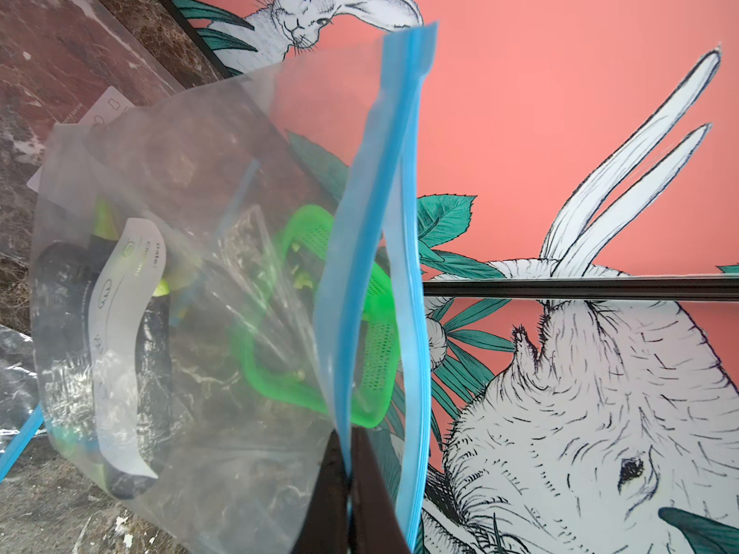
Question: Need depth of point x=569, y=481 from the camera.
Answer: 599 millimeters

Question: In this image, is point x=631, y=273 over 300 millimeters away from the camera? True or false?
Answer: True

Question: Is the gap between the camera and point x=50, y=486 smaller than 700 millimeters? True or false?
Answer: True

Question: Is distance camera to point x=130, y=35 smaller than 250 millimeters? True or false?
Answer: False

